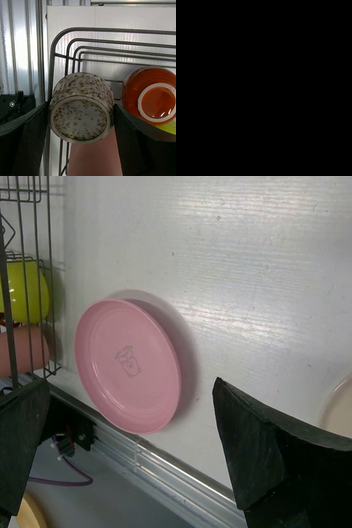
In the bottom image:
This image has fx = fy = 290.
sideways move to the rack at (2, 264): 170 millimeters to the left.
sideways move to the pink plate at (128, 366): 13 millimeters to the left.
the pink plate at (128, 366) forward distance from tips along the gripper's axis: 172 millimeters.
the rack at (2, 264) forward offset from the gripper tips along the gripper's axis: 232 millimeters.
